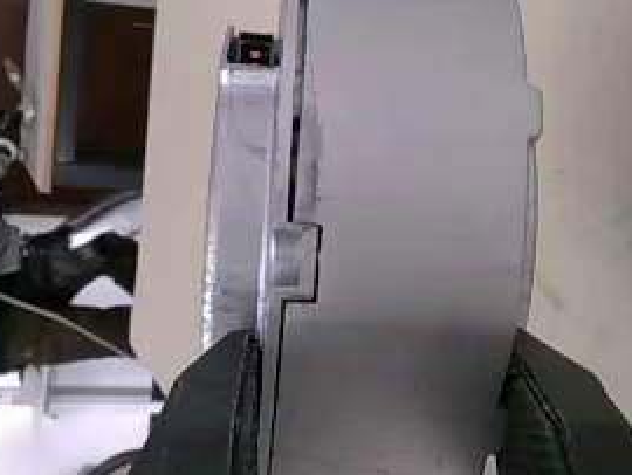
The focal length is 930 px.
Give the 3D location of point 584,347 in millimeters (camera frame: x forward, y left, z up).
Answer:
(205, -57, -24)

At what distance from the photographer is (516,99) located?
0.092 m

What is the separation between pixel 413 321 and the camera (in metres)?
0.091

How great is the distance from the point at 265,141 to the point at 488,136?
0.080ft

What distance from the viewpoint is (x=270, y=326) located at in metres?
0.091

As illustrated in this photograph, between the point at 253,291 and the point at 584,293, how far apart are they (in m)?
0.124

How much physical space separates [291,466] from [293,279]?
0.068 feet

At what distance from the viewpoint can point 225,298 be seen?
10.1 cm

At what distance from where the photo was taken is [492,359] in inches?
3.62

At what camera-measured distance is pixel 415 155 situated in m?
0.090

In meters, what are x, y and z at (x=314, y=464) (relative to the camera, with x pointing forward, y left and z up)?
(0.096, 0.000, -0.023)

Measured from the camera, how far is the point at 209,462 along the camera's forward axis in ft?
0.244

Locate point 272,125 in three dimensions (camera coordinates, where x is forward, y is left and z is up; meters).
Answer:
(0.101, 0.005, 0.012)

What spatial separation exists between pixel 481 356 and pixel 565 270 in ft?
0.415

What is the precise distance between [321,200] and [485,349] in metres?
0.022

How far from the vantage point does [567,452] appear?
0.256 feet

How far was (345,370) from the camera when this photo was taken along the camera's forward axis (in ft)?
0.303

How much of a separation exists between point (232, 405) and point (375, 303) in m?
0.018
